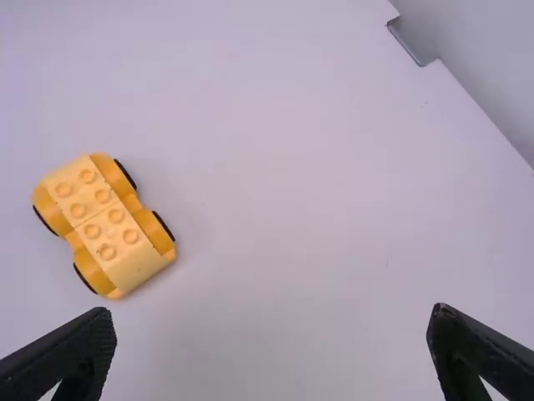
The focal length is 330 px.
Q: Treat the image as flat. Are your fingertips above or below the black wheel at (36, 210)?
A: In the image, the fingertips are below the black wheel at (36, 210).
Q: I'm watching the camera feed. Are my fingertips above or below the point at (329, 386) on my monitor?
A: The fingertips appear above the point at (329, 386) in the photo.
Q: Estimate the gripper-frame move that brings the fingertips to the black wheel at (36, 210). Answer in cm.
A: Shift 14.9 cm to the left, 2.1 cm down and 11.3 cm forward.
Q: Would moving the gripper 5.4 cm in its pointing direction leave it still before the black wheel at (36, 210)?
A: Yes
